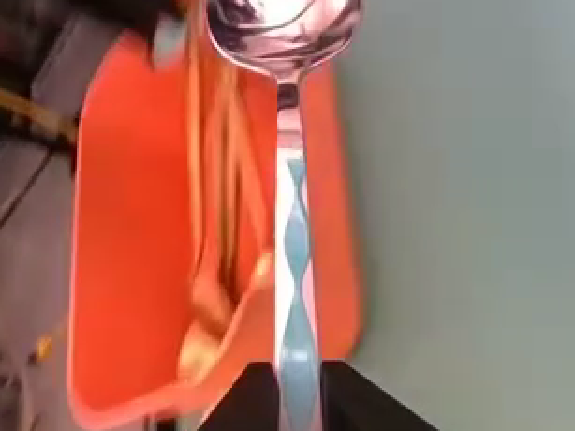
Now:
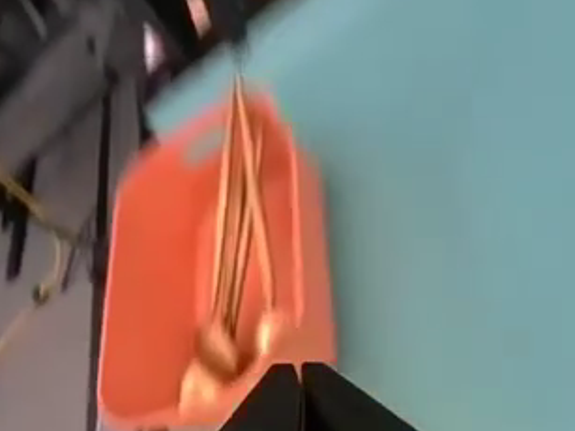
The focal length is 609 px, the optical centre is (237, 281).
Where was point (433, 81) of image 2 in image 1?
out of view
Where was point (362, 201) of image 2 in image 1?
[383, 88]
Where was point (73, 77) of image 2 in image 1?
hidden
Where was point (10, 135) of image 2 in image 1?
[66, 77]
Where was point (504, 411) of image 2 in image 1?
out of view
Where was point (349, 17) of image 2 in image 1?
out of view
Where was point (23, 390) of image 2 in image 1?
hidden
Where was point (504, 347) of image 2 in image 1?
out of view
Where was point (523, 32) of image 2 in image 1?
out of view
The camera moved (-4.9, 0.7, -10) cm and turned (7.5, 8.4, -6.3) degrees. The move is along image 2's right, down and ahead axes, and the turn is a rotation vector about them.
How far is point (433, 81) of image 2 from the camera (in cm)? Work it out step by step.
In image 1: out of view, so can't triangulate
Depth by eye ~ 38.9 cm
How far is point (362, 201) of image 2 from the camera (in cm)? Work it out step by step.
In image 1: (383, 88)
Lens distortion: small
Corrected for the turn = (383, 88) rotated by (-7.5, -8.4, 6.3) degrees = (303, 188)
Shift in x = 303 - 362 = -59 px
Pixels from centre = 303 - 237 = 66 px
Depth = (focal length * move right - pixels from centre * move ahead) / shift = (609 * (-4.9) - 66 * (-10)) / (-59) = (-2984.1 - (-660)) / (-59) = -2324.1 / (-59) = 39.4 cm
